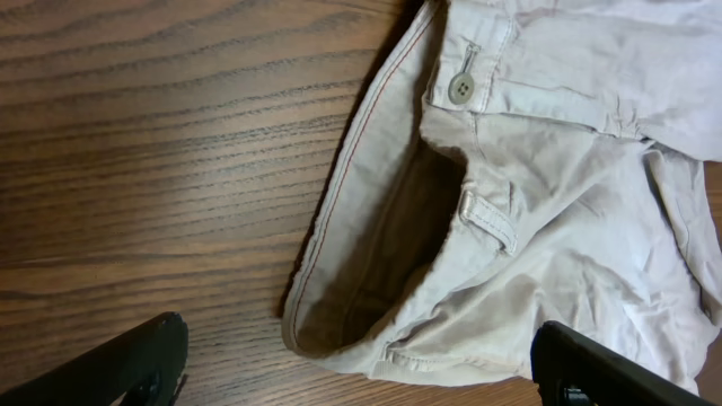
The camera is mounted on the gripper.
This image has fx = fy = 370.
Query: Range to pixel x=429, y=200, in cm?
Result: 22.2 cm.
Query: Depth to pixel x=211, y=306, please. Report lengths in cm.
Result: 17.9 cm.
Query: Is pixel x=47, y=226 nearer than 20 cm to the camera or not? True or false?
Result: True.
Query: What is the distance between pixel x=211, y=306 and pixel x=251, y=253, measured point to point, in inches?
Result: 1.2 in.
